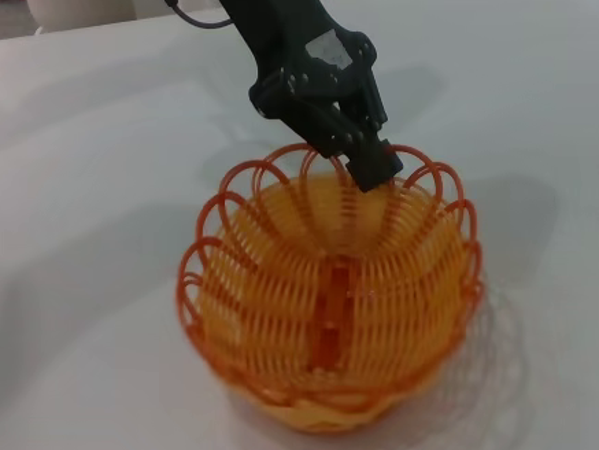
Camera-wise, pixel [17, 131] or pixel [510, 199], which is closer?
Pixel [510, 199]
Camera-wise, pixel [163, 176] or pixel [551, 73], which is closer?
Pixel [163, 176]
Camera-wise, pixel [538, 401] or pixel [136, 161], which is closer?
Pixel [538, 401]
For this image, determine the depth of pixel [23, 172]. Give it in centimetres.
51.9 centimetres
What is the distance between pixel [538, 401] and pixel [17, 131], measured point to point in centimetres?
39.5 centimetres
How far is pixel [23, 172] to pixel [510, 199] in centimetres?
29.5 centimetres
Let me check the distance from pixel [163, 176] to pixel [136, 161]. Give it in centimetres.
2.8 centimetres
